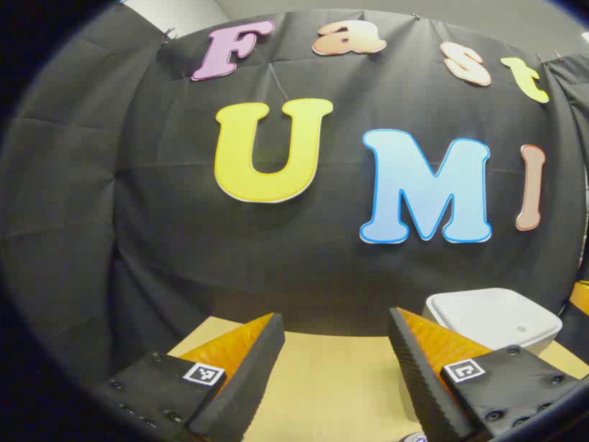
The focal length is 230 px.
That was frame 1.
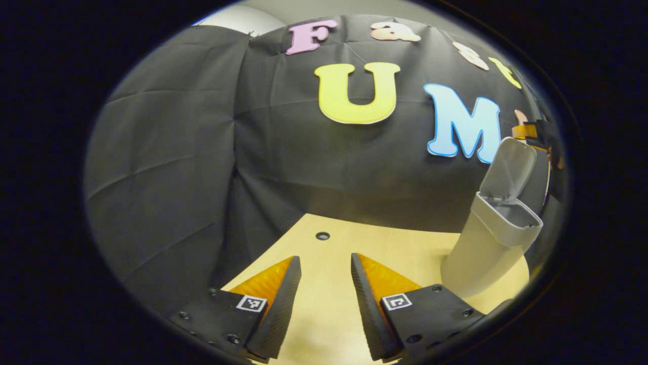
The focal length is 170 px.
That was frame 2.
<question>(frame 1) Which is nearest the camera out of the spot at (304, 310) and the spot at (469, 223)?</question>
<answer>the spot at (469, 223)</answer>
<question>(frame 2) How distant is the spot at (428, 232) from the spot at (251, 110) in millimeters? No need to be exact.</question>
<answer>about 1171 mm</answer>
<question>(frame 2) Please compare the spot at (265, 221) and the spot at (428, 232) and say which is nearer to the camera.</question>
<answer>the spot at (428, 232)</answer>
